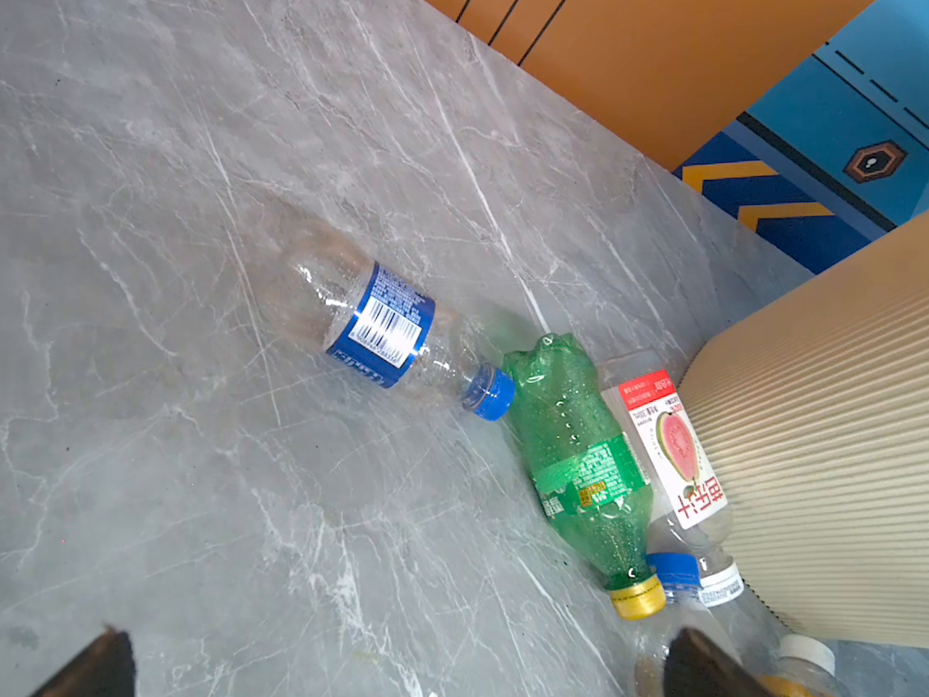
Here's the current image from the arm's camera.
For reaching the green bottle at x=588, y=478, does the yellow cap at x=637, y=602 go up or down in the picture?
up

Seen in this image, does the yellow cap at x=637, y=602 lie left or right of the gripper?
right

gripper right or left of the green bottle at x=588, y=478?
left

After a forward step of 30 centimeters, would the gripper's fingertips sit short of the green bottle at x=588, y=478?
no

